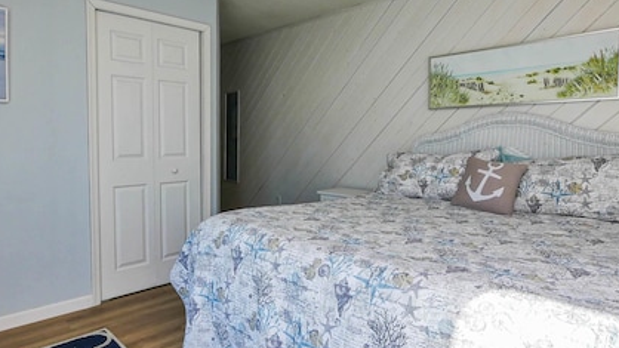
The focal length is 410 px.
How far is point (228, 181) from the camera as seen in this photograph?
5.52 metres

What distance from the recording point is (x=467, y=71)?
3.10 metres

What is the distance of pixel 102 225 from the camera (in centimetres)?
286

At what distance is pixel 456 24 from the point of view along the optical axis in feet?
10.4

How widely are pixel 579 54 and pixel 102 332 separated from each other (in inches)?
133

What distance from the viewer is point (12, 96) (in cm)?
235

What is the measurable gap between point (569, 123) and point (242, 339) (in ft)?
7.90

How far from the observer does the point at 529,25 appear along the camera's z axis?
112 inches

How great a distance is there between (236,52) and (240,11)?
1257mm

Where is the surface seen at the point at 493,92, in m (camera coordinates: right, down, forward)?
(1.32, -0.59, 2.98)

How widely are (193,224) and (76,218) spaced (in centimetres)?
93

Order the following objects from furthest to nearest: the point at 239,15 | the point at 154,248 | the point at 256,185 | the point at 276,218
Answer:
the point at 256,185, the point at 239,15, the point at 154,248, the point at 276,218

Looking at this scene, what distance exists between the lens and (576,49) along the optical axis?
2.62m

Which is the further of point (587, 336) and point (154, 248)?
point (154, 248)

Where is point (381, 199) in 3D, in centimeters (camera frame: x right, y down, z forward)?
(49, 17, 287)

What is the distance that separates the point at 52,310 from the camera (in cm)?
259

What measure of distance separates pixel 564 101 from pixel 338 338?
7.49 ft

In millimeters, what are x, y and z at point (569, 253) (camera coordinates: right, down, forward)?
(939, 288, 1525)

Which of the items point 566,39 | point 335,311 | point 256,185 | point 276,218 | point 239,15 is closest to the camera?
point 335,311

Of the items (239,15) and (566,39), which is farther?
(239,15)

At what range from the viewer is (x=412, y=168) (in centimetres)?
301

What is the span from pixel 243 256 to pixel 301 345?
1.49ft
